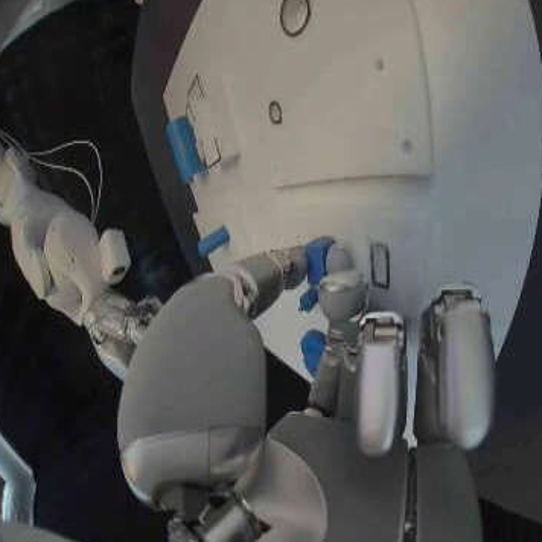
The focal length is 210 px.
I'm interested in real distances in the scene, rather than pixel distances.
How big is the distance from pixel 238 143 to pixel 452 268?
0.174 m

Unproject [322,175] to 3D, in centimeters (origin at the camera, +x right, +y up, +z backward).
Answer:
(2.9, 4.5, -11.5)

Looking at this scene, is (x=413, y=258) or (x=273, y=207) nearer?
(x=413, y=258)

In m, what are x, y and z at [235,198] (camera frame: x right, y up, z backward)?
(-0.038, 0.060, -0.212)

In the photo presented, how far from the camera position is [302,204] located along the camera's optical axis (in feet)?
0.472

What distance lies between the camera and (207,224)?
302mm

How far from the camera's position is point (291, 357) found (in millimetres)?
276

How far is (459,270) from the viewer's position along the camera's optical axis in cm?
7.6

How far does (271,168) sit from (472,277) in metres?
0.139

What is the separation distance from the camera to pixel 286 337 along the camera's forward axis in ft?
0.855

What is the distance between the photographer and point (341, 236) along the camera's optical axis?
12.6cm

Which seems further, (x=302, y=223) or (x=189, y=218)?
(x=189, y=218)

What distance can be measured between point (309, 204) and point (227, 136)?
91 mm

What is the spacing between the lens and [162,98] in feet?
0.905

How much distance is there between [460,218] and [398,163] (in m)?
0.036

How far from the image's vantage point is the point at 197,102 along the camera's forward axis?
0.564 feet

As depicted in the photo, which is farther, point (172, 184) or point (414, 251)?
point (172, 184)

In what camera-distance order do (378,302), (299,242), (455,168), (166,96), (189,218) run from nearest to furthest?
(455,168) < (378,302) < (299,242) < (166,96) < (189,218)

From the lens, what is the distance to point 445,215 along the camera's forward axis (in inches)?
2.91

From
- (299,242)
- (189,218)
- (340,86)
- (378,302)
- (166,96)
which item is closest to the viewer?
(340,86)

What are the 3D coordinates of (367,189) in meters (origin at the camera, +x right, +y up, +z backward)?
(0.051, 0.036, -0.101)

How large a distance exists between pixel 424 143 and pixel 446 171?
0.57 inches

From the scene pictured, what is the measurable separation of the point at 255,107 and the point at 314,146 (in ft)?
0.188
